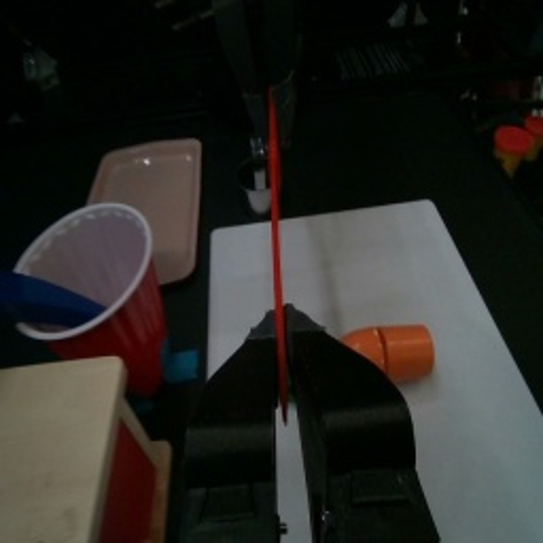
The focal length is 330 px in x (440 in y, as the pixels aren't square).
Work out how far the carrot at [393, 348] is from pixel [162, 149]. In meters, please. 0.353
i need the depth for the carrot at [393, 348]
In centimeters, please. 25.1
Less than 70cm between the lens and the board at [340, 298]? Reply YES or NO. YES
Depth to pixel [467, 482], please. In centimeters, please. 23.1
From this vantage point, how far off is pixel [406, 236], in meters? 0.350
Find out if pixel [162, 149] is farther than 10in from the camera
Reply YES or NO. YES
